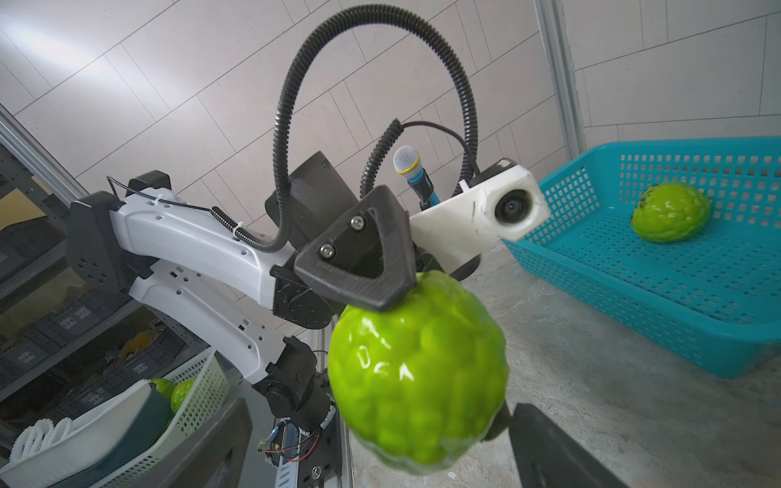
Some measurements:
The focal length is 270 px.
The off-center distance of the blue basket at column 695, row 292 from the gripper centerline is 38.1 centimetres right.
The forward distance from the fingertips along the gripper's axis to the blue basket is 21.9 centimetres.
